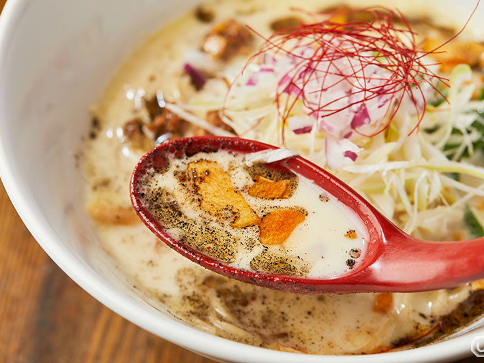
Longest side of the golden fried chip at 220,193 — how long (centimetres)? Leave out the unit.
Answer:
2.2
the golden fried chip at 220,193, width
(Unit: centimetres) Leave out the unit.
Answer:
1.0
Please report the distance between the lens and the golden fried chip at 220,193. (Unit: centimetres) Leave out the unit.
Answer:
20.5
